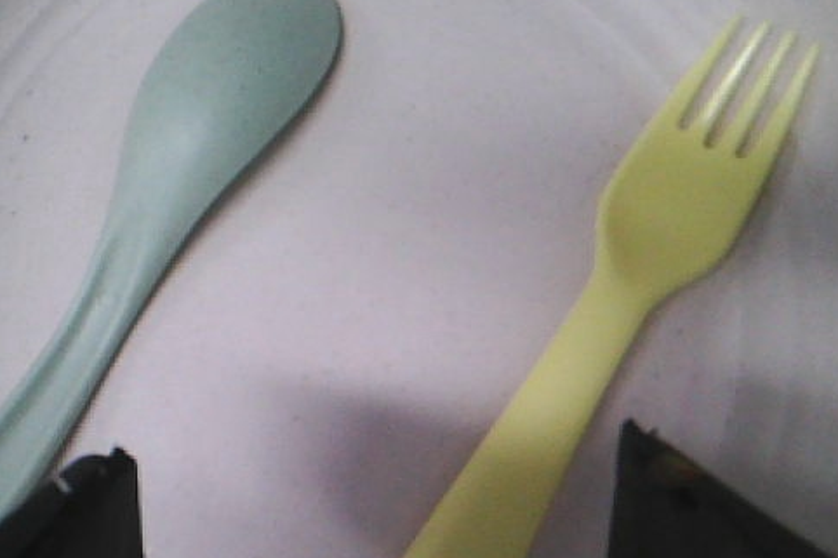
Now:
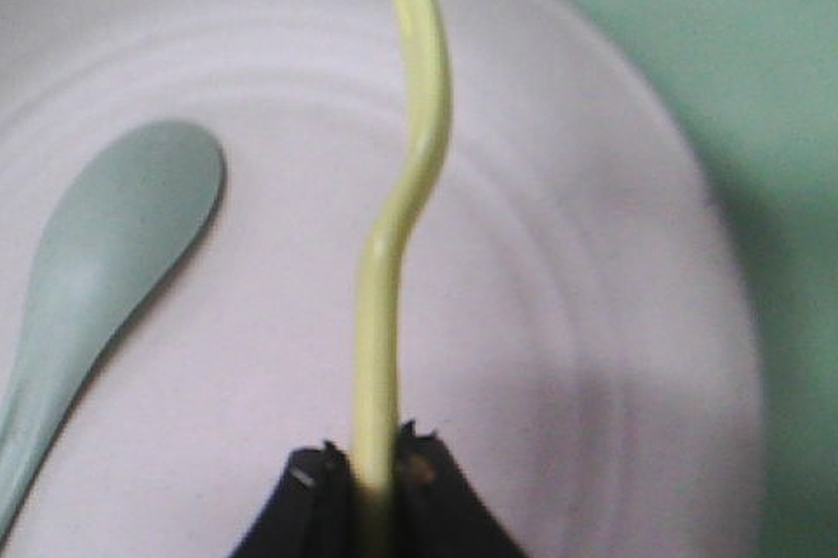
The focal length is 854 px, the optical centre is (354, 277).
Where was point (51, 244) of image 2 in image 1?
[151, 93]
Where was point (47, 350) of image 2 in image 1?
[143, 208]
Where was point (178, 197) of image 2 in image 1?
[295, 50]
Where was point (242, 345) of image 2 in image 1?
[354, 218]
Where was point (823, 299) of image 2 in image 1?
out of view
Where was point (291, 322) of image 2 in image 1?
[409, 197]
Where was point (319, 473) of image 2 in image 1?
on the gripper
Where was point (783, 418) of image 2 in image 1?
out of view
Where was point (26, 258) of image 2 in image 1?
[117, 111]
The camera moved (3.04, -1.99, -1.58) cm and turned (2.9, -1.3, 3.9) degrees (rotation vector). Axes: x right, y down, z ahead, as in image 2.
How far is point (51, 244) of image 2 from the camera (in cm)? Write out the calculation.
In image 1: (151, 93)
Lens distortion: small
With the camera's turn undone = (151, 93) rotated by (-2.9, 1.3, -3.9) degrees = (163, 152)
Disparity in x = 163 − 51 = 112 px
Pixels from centre = 163 − 354 = -191 px
Depth = (focal length × move right − pixels from centre × move ahead) / disparity = (854 × 3.04 − (-191) × (-1.58)) / 112 = (2596.16 − 301.78) / 112 = 2294.38 / 112 = 20.5 cm
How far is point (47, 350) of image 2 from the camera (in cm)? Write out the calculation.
In image 1: (143, 208)
Lens distortion: small
With the camera's turn undone = (143, 208) rotated by (-2.9, 1.3, -3.9) degrees = (161, 265)
Disparity in x = 161 − 47 = 114 px
Pixels from centre = 161 − 354 = -193 px
Depth = (focal length × move right − pixels from centre × move ahead) / disparity = (854 × 3.04 − (-193) × (-1.58)) / 114 = (2596.16 − 304.94) / 114 = 2291.22 / 114 = 20.1 cm
